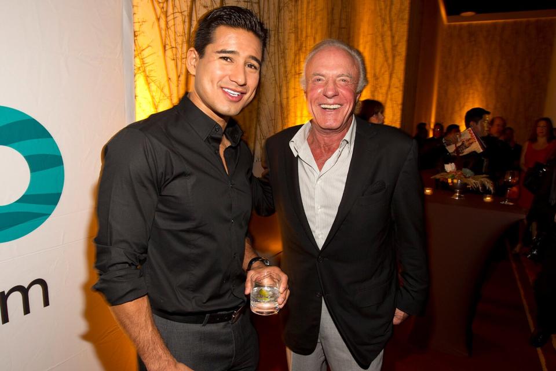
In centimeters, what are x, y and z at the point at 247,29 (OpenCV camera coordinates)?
(-11, -57, 131)

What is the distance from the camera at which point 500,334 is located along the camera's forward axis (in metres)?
3.24

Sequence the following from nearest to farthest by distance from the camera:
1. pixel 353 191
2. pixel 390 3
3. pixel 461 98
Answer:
pixel 353 191
pixel 390 3
pixel 461 98

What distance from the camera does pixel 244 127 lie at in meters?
3.12

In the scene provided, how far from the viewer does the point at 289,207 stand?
162 centimetres

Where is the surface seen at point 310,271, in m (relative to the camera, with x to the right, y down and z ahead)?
(0.15, 0.38, 1.61)

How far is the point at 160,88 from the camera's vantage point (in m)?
2.13

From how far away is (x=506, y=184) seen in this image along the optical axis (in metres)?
2.98

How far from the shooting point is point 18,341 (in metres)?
1.62

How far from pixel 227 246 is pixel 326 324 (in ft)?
2.28

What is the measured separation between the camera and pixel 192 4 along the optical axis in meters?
2.30

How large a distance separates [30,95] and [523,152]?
655cm

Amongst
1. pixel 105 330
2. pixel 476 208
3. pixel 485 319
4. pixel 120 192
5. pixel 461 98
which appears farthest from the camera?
pixel 461 98

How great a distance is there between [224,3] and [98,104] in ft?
4.53

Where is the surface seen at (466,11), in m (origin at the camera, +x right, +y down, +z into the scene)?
(5.68, -5.23, 10.85)

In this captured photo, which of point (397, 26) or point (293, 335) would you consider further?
point (397, 26)

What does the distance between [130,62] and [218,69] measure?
934mm

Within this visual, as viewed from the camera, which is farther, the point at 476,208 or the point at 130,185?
the point at 476,208

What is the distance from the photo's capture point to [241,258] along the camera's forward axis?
1.39 m

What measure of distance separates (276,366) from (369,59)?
412 cm

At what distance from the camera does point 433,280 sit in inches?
110

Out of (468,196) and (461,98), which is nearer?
(468,196)

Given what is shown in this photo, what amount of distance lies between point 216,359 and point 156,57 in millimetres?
1649
